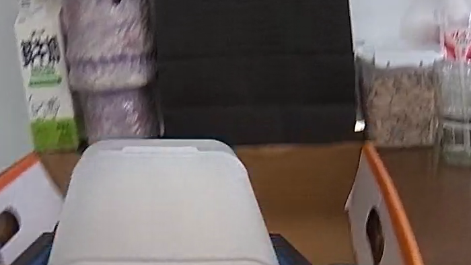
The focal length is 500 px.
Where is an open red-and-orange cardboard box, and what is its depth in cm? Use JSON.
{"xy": [303, 185], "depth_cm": 45.1}
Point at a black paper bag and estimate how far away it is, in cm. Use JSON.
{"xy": [252, 23], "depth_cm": 61.0}
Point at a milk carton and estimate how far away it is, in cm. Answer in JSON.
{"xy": [44, 77], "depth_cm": 73.4}
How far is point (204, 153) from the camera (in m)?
0.148
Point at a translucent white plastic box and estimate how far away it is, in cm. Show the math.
Position in the image: (161, 245)
Edges: (50, 254), (276, 254)
Size in pixels = 276 − 50 = 226 px
True size ≈ 5.2 cm
Distance from the camera = focal length × true size ÷ size in pixels = 500 × 5.2 ÷ 226 = 11.5 cm
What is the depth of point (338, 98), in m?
0.592
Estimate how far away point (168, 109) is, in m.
0.669
